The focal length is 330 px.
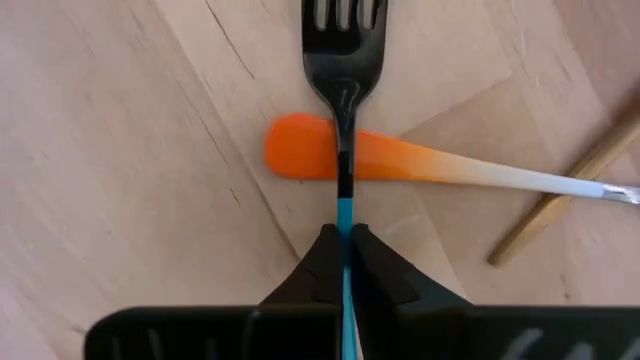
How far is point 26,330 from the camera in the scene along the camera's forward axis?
0.110 metres

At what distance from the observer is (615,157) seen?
0.368ft

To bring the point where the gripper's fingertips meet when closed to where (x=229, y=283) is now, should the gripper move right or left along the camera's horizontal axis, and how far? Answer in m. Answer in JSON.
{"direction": "left", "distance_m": 0.041}

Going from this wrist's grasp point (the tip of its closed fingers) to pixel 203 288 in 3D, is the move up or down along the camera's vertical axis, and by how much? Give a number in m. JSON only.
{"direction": "down", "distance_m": 0.018}

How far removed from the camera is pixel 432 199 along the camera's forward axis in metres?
0.112

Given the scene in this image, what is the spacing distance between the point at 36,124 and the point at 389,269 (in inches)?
4.53

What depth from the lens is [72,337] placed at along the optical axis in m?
0.111

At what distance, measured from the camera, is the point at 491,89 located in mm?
108

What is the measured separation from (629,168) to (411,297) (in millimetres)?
110

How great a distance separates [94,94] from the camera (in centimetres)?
10.1

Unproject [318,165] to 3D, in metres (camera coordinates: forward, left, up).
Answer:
(0.104, 0.000, 0.005)

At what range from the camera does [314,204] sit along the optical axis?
10.9 centimetres

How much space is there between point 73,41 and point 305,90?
72 millimetres

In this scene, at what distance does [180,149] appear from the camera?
0.105 m

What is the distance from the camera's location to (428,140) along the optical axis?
109 mm

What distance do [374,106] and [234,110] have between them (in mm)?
45

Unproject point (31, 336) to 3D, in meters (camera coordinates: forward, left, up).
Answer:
(0.111, 0.098, -0.053)

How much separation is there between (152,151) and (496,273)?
127mm

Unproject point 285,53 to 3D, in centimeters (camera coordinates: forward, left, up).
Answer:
(10.2, 1.0, 4.1)

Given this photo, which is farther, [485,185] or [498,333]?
[485,185]

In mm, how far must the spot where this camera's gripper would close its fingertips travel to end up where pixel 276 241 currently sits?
25

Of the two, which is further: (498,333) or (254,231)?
(254,231)

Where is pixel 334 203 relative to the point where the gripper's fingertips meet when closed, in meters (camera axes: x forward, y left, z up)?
(0.001, 0.005, 0.011)

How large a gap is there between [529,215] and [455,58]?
0.200ft
